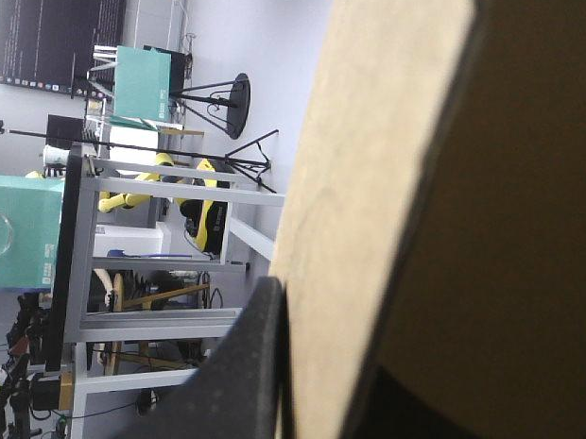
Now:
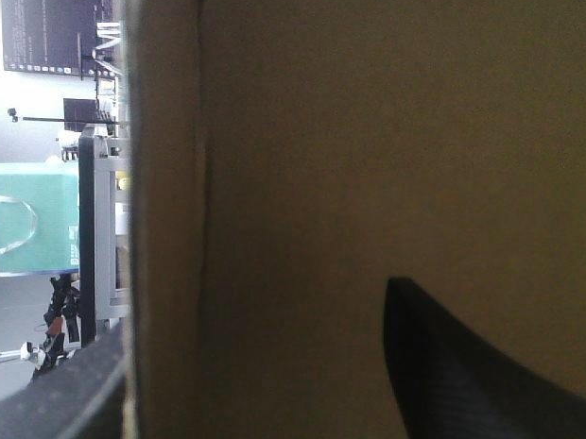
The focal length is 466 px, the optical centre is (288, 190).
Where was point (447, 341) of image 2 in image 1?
on the gripper
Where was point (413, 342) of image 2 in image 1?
on the gripper
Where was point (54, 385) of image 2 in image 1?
on the gripper
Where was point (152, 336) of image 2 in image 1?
on the gripper
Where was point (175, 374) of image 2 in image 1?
on the gripper
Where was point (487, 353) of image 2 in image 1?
on the gripper
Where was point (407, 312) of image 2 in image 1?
on the gripper
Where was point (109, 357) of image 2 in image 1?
on the gripper
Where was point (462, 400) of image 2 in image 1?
on the gripper
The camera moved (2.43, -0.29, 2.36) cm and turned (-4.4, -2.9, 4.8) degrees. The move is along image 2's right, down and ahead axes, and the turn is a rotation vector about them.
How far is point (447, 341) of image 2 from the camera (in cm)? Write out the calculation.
Match in image 1: it moves with the camera, so can't triangulate
Estimated depth ≈ 8.6 cm
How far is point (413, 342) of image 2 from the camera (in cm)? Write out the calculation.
Match in image 1: it moves with the camera, so can't triangulate
Estimated depth ≈ 9.7 cm
